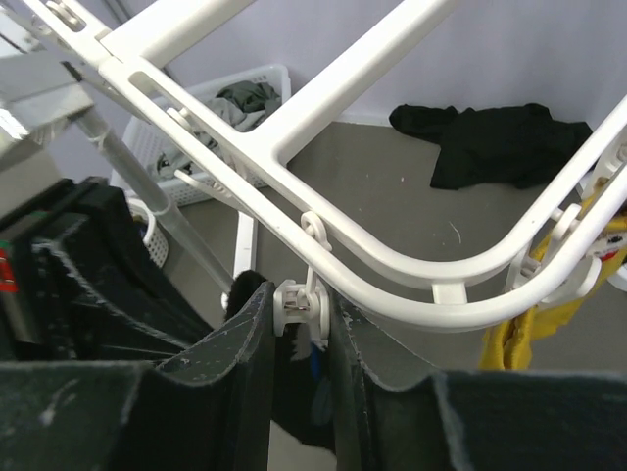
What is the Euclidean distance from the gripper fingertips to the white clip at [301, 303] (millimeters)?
roughly 14 mm
